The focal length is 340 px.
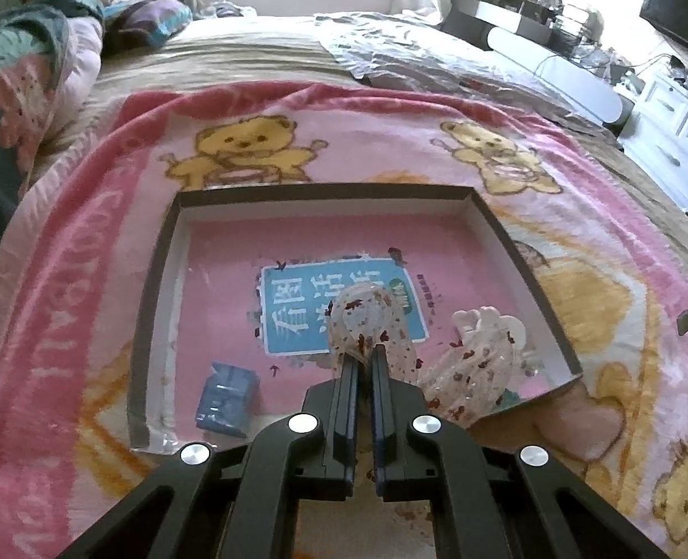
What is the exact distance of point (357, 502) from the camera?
0.579 ft

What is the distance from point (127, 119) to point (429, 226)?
45.2 centimetres

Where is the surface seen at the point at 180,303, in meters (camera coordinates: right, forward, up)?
(-0.130, 0.251, -0.019)

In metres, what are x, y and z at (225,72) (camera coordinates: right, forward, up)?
(-0.261, 0.614, 0.441)

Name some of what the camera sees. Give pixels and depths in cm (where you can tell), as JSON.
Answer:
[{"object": "sheer spotted scrunchie", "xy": [366, 317], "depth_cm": 12.1}, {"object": "box", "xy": [508, 248], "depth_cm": 29.3}, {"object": "pink blanket", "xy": [56, 366]}]

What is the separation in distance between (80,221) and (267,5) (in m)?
2.492

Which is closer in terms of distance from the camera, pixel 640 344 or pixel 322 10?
pixel 640 344

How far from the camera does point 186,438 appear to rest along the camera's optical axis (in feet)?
0.615

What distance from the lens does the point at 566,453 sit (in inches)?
7.89

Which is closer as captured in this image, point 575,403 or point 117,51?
point 575,403

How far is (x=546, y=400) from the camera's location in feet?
0.751

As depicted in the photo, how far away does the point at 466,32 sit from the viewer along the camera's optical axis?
1937mm

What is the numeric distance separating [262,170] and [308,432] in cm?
34.8

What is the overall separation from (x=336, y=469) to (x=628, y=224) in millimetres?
607

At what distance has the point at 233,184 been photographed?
0.350 meters

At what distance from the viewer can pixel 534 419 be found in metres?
0.220

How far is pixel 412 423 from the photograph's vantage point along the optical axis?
0.079m

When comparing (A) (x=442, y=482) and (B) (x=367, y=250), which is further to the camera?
(B) (x=367, y=250)
